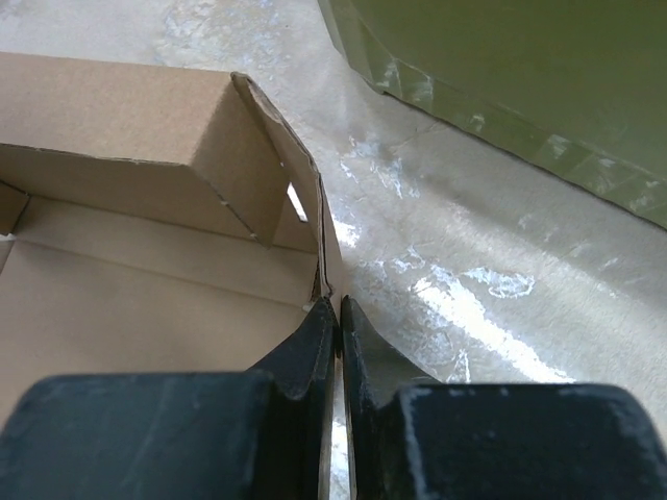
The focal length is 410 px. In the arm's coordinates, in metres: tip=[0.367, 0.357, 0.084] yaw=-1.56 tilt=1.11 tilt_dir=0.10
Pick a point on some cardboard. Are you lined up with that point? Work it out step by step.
Cardboard: pixel (158, 252)
Spot straight below the gripper: (359, 318)
Error right in the picture: about -0.113 m
Error up in the picture: about 0.036 m
Picture right, in the arm's axes = (cos(yaw), sin(yaw)) = (cos(-1.56), sin(-1.56)) = (0.011, -1.000)
Picture up, in the arm's axes = (-sin(yaw), cos(yaw)) = (1.000, 0.011)
Move = error right * picture right + error up * picture up = -0.113 * (0.011, -1.000) + 0.036 * (1.000, 0.011) = (0.035, 0.113) m
Target = tip + move = (0.367, 0.357) + (0.035, 0.113) = (0.402, 0.470) m
Length of the move = sqrt(0.035^2 + 0.113^2) = 0.118 m
Lined up (within 0.02 m)? 0.118 >= 0.02, so no
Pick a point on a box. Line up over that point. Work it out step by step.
Box: pixel (557, 82)
Spot straight below the gripper: (359, 318)
Error right in the picture: about 0.073 m
Error up in the picture: about 0.063 m
Picture right, in the arm's axes = (cos(yaw), sin(yaw)) = (cos(-1.56), sin(-1.56)) = (0.011, -1.000)
Picture up, in the arm's axes = (-sin(yaw), cos(yaw)) = (1.000, 0.011)
Move = error right * picture right + error up * picture up = 0.073 * (0.011, -1.000) + 0.063 * (1.000, 0.011) = (0.064, -0.072) m
Target = tip + move = (0.367, 0.357) + (0.064, -0.072) = (0.431, 0.285) m
Length of the move = sqrt(0.064^2 + (-0.072)^2) = 0.096 m
Already lined up (within 0.02 m)? 0.096 >= 0.02, so no
